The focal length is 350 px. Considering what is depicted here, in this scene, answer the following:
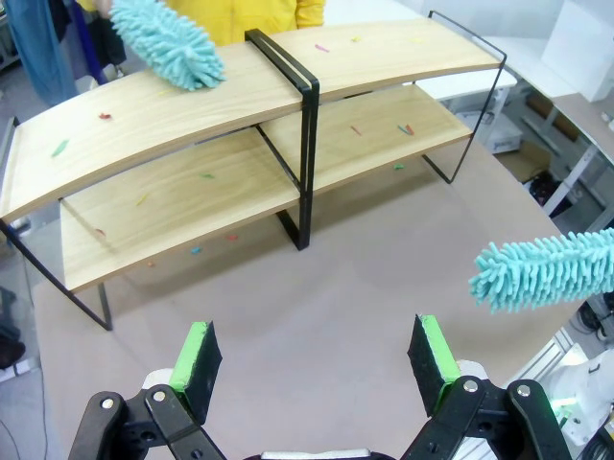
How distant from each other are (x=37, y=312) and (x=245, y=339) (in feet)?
1.507

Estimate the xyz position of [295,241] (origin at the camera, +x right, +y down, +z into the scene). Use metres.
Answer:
(-0.021, 0.011, 0.680)

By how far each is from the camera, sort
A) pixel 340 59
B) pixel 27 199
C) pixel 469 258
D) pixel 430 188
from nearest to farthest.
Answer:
pixel 27 199, pixel 340 59, pixel 469 258, pixel 430 188

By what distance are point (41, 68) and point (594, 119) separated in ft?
11.166

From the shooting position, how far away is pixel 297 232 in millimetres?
684

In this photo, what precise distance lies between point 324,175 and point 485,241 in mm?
411

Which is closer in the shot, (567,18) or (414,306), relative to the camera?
(414,306)

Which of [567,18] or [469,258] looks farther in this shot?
[567,18]

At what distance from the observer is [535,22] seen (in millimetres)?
1919

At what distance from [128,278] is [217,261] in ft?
0.614

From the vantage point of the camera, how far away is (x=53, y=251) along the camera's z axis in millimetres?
1492

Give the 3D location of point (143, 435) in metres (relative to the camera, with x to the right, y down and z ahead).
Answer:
(-0.048, 0.059, 0.083)

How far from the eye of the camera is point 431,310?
617mm

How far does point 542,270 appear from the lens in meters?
0.347

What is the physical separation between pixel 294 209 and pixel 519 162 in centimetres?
191.9

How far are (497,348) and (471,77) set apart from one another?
1052mm

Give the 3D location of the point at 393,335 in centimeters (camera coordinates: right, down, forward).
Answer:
(15.4, 17.9, 59.0)

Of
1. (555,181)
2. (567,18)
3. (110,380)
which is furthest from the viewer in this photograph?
(555,181)

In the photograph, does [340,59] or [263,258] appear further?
[263,258]

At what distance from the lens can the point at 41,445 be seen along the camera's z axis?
105.0 cm

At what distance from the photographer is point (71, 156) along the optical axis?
1.107ft

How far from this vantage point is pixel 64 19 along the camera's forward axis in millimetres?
1487

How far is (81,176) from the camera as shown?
32.1 cm
